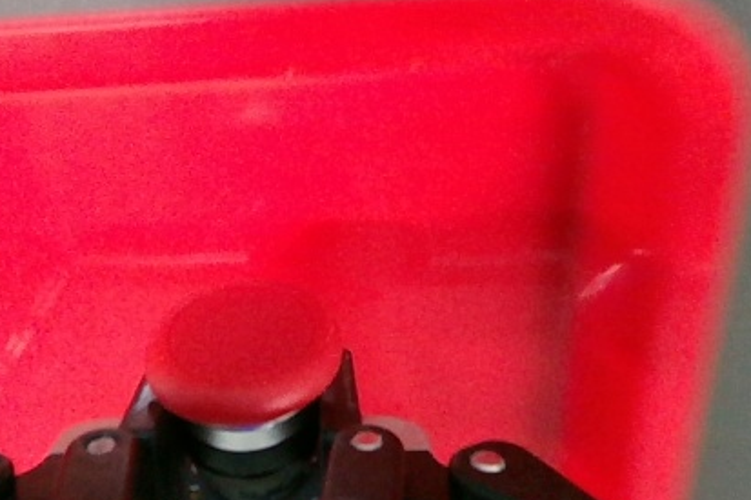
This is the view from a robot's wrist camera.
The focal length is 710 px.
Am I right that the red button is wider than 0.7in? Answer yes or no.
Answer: Yes.
